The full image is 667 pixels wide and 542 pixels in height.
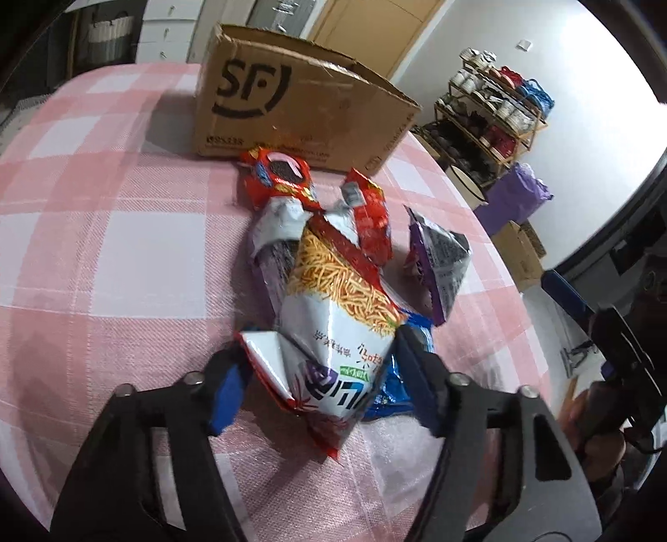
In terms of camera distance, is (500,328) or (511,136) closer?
(500,328)

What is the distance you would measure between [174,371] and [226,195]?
13.8 cm

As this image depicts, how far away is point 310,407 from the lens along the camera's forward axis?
0.089 m

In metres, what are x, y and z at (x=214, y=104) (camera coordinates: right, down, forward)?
(-0.096, -0.137, 0.173)

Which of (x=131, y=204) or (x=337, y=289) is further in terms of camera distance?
(x=131, y=204)

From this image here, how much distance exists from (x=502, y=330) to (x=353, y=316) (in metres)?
0.269

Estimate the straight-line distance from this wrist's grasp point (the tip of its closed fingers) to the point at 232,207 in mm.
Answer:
120

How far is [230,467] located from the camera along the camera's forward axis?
89 mm

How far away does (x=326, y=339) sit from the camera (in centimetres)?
9.0

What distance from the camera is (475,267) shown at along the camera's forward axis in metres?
0.300

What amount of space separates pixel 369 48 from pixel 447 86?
99.9 centimetres

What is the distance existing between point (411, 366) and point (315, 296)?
47 mm

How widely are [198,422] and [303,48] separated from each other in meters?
0.398

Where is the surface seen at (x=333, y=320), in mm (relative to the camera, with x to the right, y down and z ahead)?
(2, 21, 94)

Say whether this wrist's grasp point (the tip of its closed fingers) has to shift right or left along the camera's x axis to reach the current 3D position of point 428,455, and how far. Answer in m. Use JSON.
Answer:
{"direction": "right", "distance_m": 0.071}

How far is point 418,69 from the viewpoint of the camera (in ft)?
7.687

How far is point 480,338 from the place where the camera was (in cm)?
22.5

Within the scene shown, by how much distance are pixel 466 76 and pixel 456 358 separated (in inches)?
102.09

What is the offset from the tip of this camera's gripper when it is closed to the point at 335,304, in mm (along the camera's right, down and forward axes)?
(4, -20, -33)

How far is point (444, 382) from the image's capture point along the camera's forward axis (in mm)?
71

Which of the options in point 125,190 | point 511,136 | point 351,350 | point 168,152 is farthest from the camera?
point 511,136

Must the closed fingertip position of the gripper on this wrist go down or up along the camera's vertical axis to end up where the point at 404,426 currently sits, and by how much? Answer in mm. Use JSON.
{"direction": "down", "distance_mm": 73}

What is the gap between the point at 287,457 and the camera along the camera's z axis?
0.104m

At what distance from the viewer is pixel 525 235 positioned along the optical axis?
1529mm

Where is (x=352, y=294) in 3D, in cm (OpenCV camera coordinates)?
(1.1, 1.2, 10.3)

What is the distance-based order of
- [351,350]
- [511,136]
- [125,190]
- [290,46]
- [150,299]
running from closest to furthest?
[351,350], [150,299], [125,190], [290,46], [511,136]

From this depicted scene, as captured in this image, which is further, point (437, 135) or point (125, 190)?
point (437, 135)
